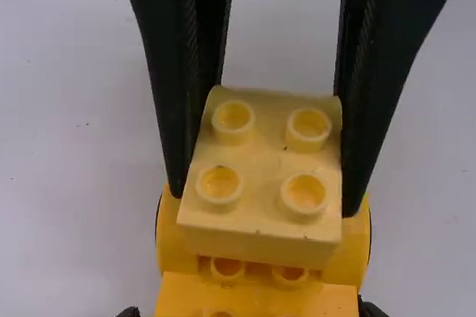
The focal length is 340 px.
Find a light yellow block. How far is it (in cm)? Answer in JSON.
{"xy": [261, 202], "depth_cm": 7.2}
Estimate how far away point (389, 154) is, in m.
0.14
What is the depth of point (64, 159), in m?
0.14
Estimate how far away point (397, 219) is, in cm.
12.4
